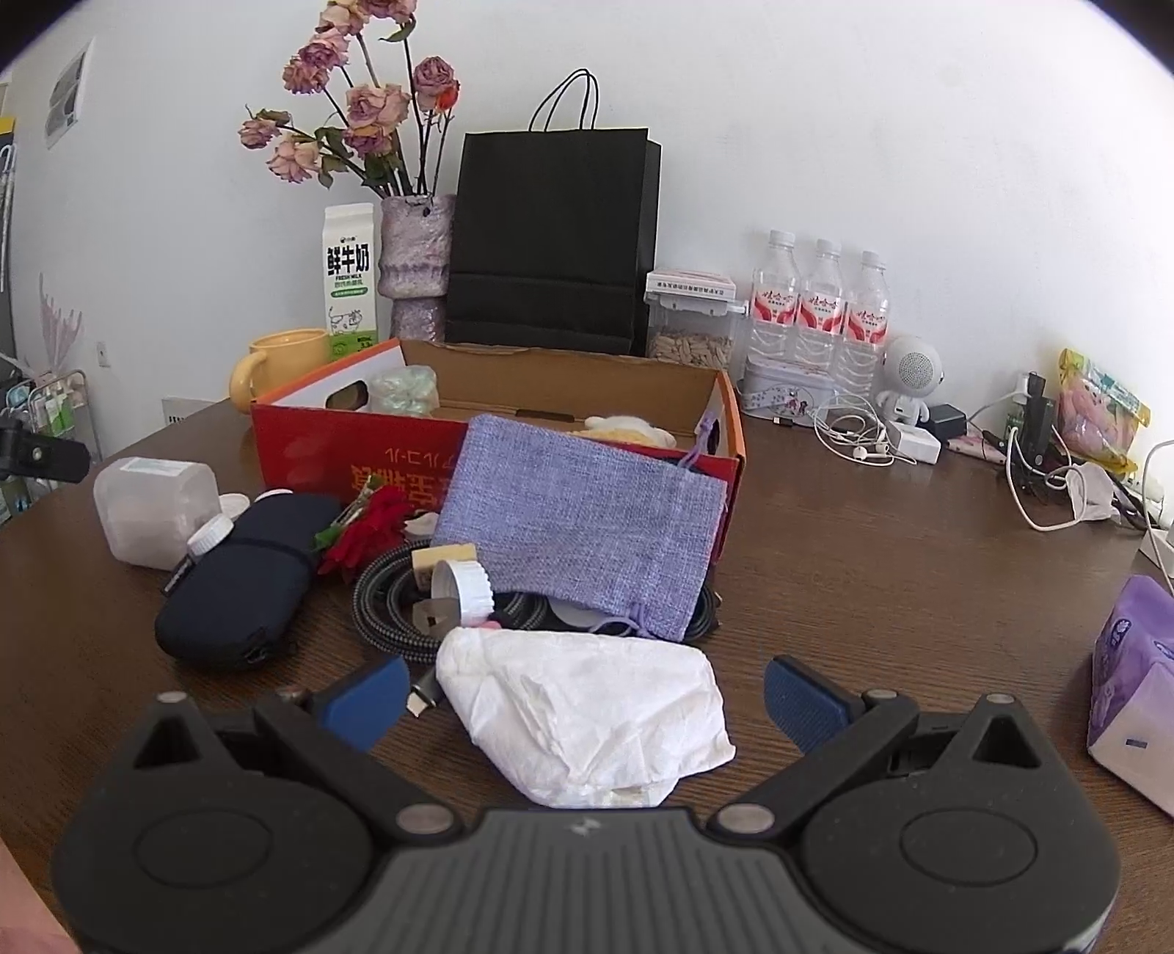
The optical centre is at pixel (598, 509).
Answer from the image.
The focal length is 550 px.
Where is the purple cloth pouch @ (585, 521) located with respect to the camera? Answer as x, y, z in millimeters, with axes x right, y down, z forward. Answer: (-2, -4, 281)
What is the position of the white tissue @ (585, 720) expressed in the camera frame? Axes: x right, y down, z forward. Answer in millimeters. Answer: (-1, 64, 178)
